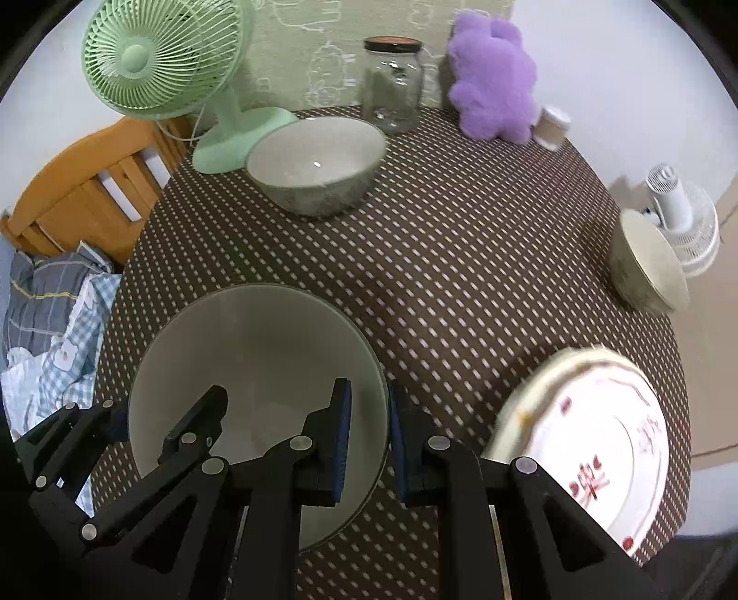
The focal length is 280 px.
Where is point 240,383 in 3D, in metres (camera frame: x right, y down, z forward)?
(-0.072, 0.039, 0.148)

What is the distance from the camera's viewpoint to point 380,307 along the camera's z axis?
8.75 inches

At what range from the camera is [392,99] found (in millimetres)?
271

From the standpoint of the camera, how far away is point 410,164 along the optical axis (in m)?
0.302

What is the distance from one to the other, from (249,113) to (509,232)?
416 millimetres

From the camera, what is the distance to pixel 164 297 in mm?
230

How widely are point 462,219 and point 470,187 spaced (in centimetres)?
5.8

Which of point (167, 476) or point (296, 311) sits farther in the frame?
point (296, 311)

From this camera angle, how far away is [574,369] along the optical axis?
15.2 centimetres

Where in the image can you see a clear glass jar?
(391, 83)

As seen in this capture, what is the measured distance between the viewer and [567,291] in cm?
22.8

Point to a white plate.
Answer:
(599,439)

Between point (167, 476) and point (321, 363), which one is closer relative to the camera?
point (167, 476)

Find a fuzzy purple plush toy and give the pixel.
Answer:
(493, 79)

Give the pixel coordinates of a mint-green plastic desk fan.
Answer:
(162, 60)

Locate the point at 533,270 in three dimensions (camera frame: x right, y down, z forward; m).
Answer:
(0.160, -0.043, 0.238)

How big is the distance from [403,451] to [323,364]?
70 millimetres

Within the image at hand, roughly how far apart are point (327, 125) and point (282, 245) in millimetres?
133

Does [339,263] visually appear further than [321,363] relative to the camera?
Yes

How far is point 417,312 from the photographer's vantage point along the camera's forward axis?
0.723 ft

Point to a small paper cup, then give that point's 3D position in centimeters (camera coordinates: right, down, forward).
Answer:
(550, 125), at (29.2, -30.1, 30.3)

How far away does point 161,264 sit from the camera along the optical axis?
247mm
